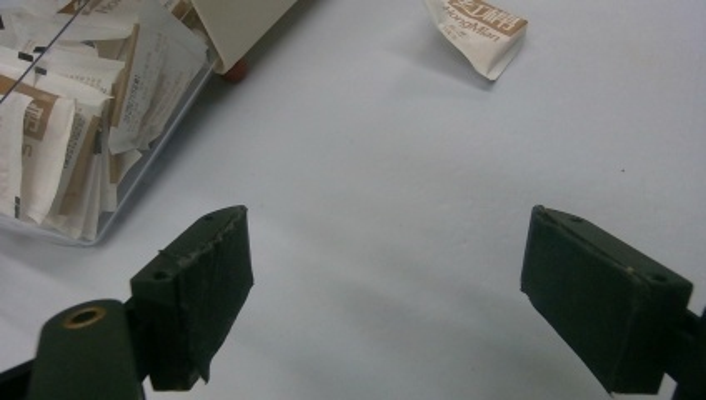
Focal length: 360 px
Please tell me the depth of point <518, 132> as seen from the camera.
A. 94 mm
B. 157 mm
B
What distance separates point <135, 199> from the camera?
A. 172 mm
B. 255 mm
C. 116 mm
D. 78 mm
A
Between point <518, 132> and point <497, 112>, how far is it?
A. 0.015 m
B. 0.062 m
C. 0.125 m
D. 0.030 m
A
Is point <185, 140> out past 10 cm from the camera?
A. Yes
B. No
A
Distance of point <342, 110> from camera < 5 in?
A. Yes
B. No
B
